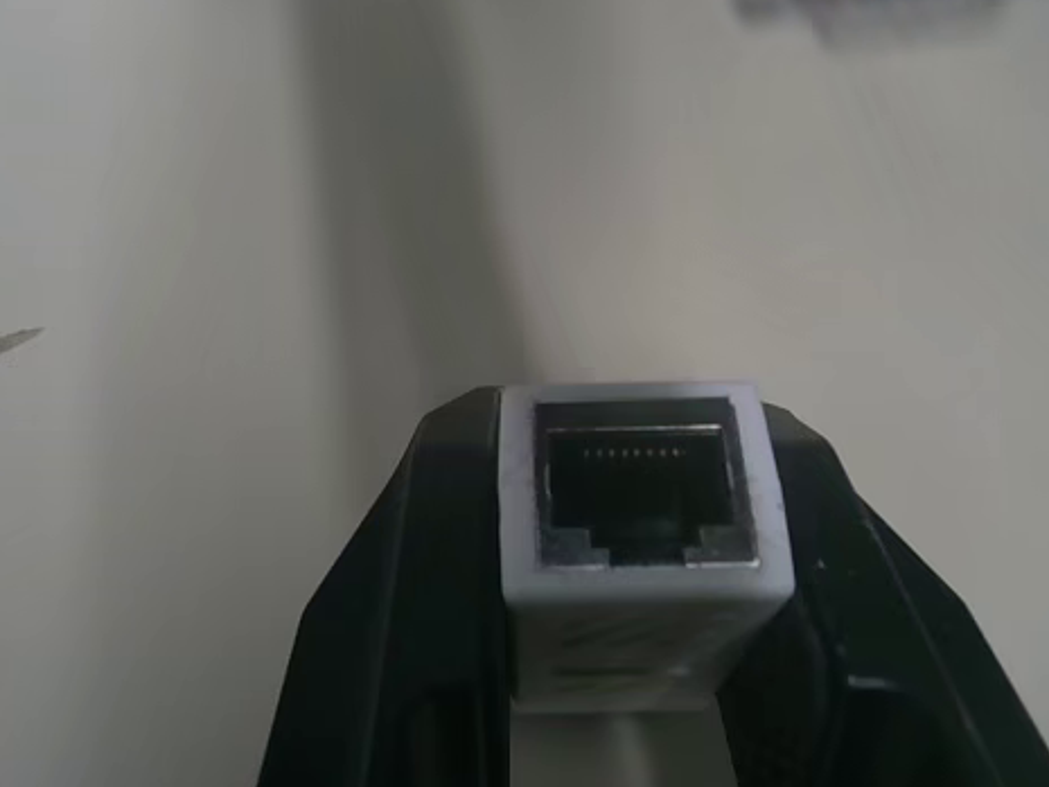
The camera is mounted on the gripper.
The white coupler has a width of 2 cm.
